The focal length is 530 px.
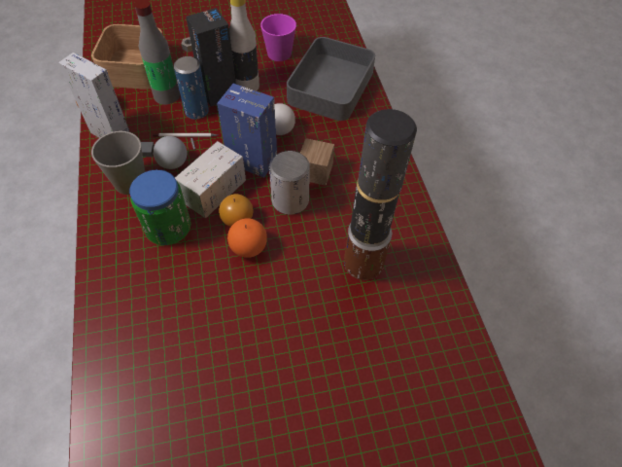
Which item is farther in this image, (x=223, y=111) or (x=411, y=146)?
(x=223, y=111)

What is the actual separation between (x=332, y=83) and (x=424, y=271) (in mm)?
530

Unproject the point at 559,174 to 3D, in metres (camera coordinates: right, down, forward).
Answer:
(0.942, -0.223, 2.000)

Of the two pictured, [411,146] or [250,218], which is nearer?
[411,146]

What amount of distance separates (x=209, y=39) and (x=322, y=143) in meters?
0.310

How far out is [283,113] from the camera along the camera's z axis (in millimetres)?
1101

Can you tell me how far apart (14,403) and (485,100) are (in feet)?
6.642

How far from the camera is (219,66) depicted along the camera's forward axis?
112.3 cm

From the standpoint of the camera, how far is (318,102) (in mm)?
1161

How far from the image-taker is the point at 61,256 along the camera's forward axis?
1.761 m

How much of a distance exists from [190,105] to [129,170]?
22.9cm

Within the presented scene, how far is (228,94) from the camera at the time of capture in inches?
38.42

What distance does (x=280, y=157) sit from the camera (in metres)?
0.972

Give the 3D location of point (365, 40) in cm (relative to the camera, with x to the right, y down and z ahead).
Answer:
(25.3, -88.8, 242.3)

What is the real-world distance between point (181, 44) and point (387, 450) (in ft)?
3.456

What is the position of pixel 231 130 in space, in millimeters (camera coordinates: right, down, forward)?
(-152, -197, 1009)

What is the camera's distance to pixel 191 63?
1075 millimetres

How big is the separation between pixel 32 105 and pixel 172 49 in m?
1.161

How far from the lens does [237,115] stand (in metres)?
0.965

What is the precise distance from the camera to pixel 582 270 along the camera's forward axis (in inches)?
69.65
